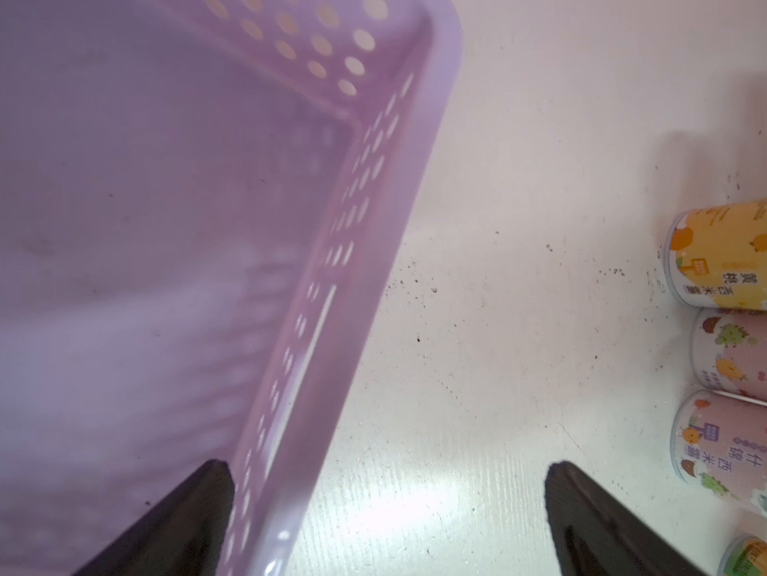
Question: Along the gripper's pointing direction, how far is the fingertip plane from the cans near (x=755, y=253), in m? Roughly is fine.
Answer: 0.14 metres or so.

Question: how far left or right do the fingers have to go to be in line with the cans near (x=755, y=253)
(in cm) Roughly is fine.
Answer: Just about 24 centimetres to the right.

